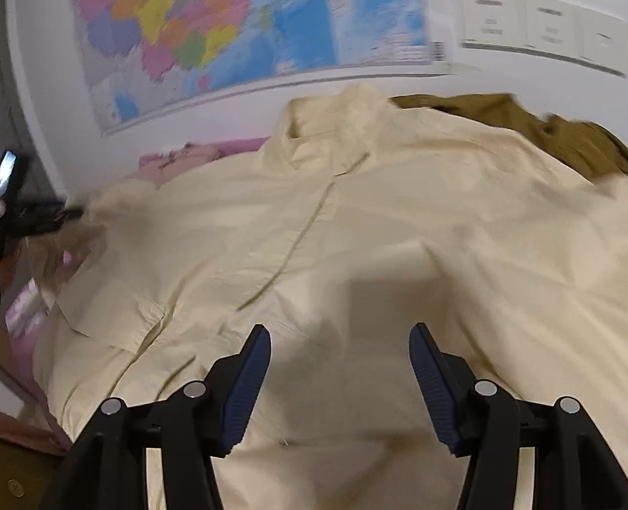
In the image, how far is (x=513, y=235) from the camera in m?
0.183

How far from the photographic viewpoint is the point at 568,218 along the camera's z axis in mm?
161

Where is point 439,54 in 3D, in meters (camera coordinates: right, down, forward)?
(0.158, -0.264, 0.305)

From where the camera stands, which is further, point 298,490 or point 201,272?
point 201,272

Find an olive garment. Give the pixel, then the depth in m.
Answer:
[533, 127], 0.250 m

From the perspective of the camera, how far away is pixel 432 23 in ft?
0.916

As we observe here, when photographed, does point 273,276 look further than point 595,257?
Yes

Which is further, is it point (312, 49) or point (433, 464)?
point (312, 49)

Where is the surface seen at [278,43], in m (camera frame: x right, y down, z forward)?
(-0.061, -0.326, 0.380)

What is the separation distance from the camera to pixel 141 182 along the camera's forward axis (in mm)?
452

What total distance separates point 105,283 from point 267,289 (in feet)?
0.640

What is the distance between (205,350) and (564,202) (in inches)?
11.45

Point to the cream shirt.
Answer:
[385, 242]

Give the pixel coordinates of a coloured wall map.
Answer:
(219, 21)

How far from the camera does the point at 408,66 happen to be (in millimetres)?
335

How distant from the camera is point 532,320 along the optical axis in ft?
0.461

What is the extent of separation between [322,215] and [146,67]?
57.1cm

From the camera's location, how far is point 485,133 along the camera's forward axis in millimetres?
241

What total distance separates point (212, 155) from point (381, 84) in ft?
1.073

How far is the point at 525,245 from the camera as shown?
0.571 feet
